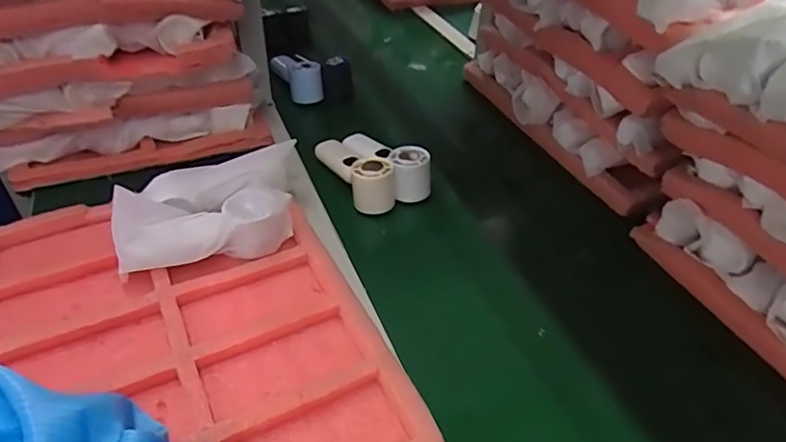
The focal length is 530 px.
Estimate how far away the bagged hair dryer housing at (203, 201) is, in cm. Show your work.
Endpoints: (112, 240), (290, 194)
Physical size: about 20.4 cm
Apparent size = sqrt((290 - 112)^2 + (240 - 194)^2) = 184 px
Depth = focal length * physical size / apparent size = 530 * 20.4 / 184 = 58.8 cm
